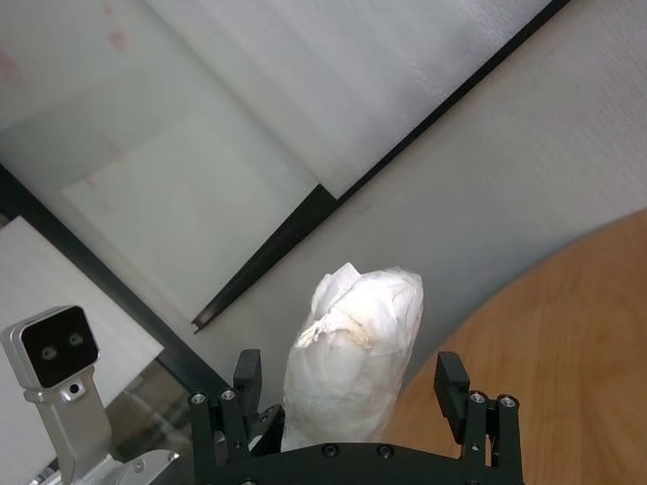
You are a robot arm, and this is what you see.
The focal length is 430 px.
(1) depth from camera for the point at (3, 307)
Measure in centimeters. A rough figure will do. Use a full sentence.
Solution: The camera is separated from the point at (3, 307) by 210 cm.
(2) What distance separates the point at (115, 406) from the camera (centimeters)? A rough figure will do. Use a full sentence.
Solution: From the lens, the point at (115, 406) is about 231 cm away.
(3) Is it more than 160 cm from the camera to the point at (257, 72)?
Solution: nope
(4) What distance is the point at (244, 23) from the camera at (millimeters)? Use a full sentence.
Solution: From the lens, the point at (244, 23) is about 623 mm away.
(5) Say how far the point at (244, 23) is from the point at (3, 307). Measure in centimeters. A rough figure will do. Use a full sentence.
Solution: Taking depth into account, the point at (244, 23) and the point at (3, 307) are 219 cm apart.
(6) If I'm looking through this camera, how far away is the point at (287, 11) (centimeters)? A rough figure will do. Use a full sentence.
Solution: The distance between the lens and the point at (287, 11) is 57 cm.
